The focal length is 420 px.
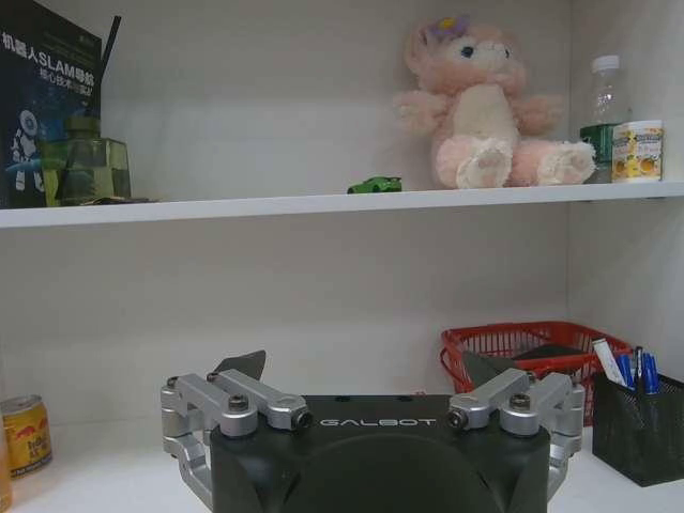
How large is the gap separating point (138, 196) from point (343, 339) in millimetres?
409

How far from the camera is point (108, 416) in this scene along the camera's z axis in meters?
0.700

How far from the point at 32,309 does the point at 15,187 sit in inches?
10.60

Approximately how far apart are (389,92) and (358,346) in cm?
43.2

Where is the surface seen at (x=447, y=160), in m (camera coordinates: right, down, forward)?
(0.136, -0.123, 0.544)

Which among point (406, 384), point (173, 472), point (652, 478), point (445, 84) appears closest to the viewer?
point (652, 478)

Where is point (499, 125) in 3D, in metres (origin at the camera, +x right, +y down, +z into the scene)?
(0.219, -0.183, 0.588)

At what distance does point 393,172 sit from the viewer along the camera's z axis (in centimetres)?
70.7

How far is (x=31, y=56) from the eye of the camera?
52.2cm

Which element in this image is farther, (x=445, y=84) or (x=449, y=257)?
(x=449, y=257)

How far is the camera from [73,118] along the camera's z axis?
1.757 feet

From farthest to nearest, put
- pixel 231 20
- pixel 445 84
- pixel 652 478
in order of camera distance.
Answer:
1. pixel 231 20
2. pixel 445 84
3. pixel 652 478

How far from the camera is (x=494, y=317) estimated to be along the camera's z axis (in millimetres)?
755

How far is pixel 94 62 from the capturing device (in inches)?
24.78

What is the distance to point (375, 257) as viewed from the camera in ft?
2.363

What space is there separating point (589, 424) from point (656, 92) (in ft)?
1.545

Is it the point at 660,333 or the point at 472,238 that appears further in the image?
the point at 472,238

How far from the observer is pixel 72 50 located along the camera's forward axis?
1.923 ft

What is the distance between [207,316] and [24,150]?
339 mm

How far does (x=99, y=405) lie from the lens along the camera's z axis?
2.284 ft

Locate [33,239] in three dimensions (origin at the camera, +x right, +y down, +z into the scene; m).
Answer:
(-0.487, -0.026, 0.662)

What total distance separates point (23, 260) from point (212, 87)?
0.406m

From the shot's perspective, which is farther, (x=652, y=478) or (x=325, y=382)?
(x=325, y=382)
